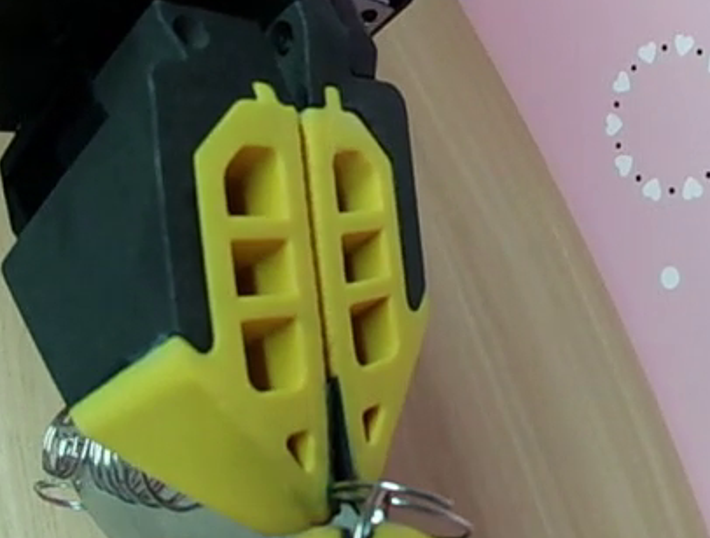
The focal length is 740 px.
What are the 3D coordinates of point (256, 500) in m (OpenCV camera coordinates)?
(-0.015, 0.035, 0.106)

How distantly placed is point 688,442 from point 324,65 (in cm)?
68.5

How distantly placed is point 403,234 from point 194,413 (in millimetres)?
49

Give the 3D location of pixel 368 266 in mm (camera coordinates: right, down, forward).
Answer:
(2, 0, 123)

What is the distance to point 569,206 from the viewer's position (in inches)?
31.33

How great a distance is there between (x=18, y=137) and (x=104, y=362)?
0.170 feet

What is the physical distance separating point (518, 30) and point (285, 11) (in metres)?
0.810

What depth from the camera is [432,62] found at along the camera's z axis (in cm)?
80.8

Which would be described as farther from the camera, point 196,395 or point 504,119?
point 504,119

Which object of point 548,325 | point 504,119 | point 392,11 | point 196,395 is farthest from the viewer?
point 504,119

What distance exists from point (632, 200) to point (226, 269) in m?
0.711

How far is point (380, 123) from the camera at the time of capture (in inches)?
4.92

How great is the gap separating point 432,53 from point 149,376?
77.9 cm

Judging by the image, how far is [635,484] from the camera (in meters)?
0.620

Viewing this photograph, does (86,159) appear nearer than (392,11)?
Yes

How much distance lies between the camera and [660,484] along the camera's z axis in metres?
0.634

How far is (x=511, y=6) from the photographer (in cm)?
86.5

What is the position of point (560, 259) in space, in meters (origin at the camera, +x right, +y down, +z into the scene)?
(0.209, -0.007, 0.733)

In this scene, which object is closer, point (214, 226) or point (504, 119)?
point (214, 226)

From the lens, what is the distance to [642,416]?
2.205 ft

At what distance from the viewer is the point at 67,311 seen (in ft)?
0.352

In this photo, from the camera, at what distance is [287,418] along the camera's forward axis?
10.1 centimetres

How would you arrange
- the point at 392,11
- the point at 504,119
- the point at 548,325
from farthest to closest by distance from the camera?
the point at 504,119 > the point at 548,325 > the point at 392,11
